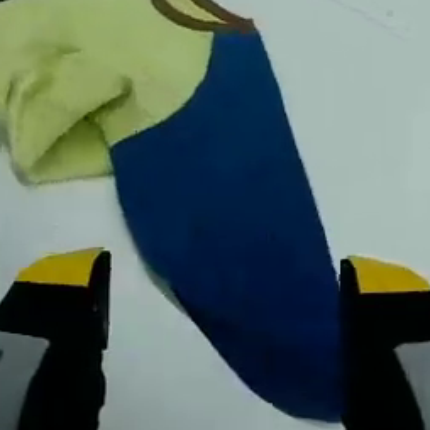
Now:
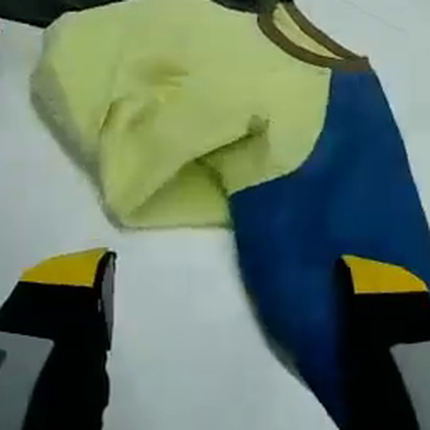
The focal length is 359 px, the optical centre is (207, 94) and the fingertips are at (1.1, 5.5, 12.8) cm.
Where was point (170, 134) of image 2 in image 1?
[62, 99]
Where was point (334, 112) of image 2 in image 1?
[213, 70]
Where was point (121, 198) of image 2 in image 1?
[23, 158]
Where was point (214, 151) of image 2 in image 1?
[97, 110]
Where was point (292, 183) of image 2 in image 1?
[167, 133]
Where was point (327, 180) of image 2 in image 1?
[199, 128]
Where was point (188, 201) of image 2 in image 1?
[77, 155]
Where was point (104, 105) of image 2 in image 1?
[7, 82]
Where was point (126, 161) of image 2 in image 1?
[25, 126]
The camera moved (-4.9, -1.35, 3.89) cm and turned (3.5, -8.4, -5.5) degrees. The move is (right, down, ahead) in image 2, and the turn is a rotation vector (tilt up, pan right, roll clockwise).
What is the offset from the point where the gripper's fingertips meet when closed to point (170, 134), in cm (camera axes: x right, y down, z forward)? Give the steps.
In image 1: (62, 99)
Lens distortion: too large to triangulate
Estimated depth ≈ 22.7 cm
Right of the camera = (x - centre x) * depth / focal length = (170 - 207) * 22.7 / 359 = -2.3 cm
Down from the camera = (y - centre y) * depth / focal length = (134 - 94) * 22.7 / 359 = 2.5 cm
From the fingertips = (right, down, depth) - fingertips = (-2.3, 2.5, 22.7) - (1.1, 5.5, 12.8) = (-3.4, -3.0, 9.9) cm
Between the fingers? no
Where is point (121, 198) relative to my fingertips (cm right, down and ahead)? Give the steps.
In image 1: (23, 158)
Lens distortion: too large to triangulate
Estimated depth ≈ 21.0 cm
Right of the camera ≈ -5.3 cm
Down from the camera ≈ 6.4 cm
From the fingertips = (right, down, depth) - fingertips = (-5.3, 6.4, 21.0) - (1.1, 5.5, 12.8) = (-6.4, 0.9, 8.2) cm
Between the fingers? no
